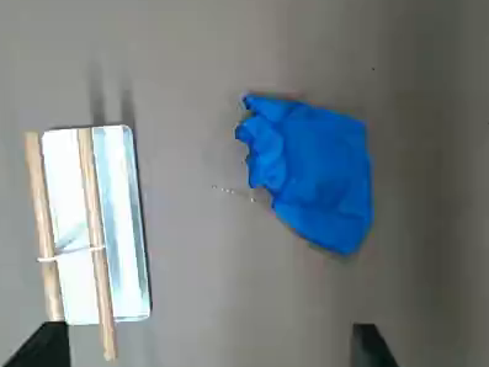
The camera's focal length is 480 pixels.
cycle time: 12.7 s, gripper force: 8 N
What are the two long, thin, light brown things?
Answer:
They look like two wooden sticks.
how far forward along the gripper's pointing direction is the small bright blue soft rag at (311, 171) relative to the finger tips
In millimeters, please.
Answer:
approx. 399 millimeters
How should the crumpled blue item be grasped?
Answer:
Pinch a raised fold gently.
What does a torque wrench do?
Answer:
It tightens a bolt or nut to a set torque.
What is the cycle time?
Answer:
The cycle time is 12.7 s.
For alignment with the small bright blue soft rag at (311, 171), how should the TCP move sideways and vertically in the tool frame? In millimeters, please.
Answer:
84 millimeters to the right; 5 millimeters up
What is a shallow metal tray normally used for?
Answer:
It is normally used to hold or carry small items.
